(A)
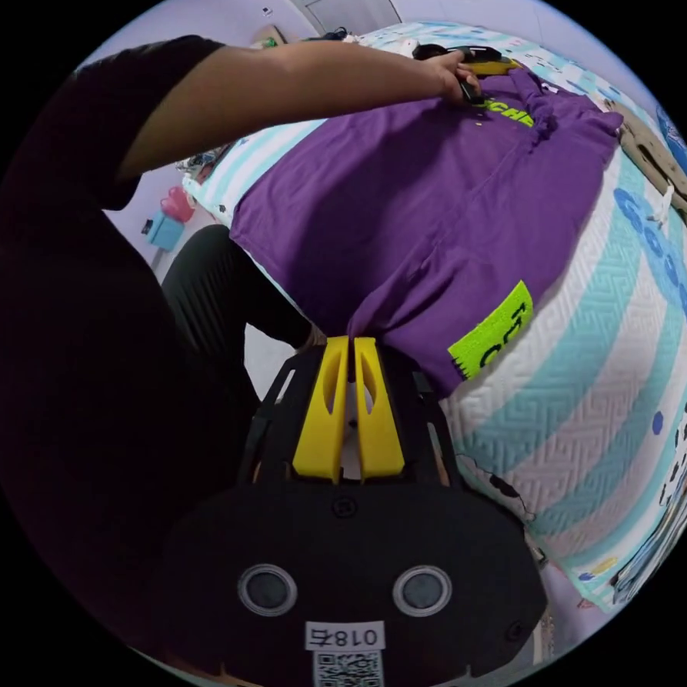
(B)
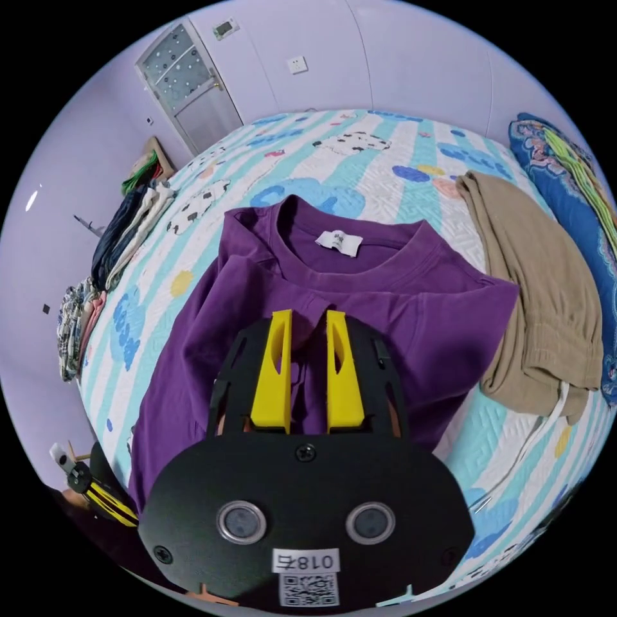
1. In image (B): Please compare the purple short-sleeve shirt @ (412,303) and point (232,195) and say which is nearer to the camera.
purple short-sleeve shirt @ (412,303)
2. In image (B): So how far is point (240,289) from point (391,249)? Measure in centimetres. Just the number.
17.2
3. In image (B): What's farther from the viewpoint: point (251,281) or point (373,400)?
point (251,281)
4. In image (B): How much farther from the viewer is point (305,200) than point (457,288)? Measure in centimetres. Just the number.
11.4
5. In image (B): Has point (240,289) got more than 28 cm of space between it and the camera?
no
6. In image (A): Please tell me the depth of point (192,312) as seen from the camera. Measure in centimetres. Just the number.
35.0
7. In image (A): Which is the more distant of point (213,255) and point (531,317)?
point (213,255)
